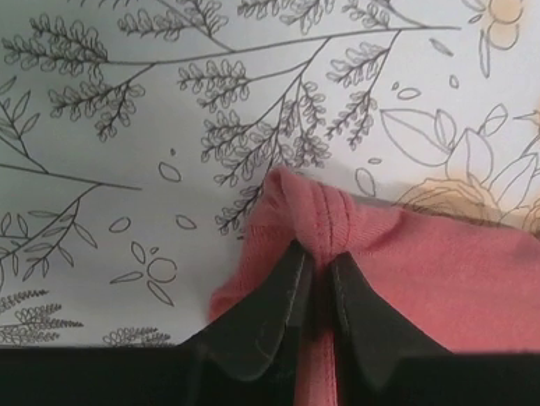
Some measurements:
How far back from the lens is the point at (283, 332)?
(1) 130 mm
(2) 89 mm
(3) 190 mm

(2)

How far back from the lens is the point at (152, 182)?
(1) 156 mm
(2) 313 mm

(1)

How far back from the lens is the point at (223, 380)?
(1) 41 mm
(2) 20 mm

(1)

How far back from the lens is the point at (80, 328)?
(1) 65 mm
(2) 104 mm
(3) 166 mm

(3)

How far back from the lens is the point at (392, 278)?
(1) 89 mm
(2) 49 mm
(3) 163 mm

(3)

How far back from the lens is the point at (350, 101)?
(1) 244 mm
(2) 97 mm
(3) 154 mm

(3)

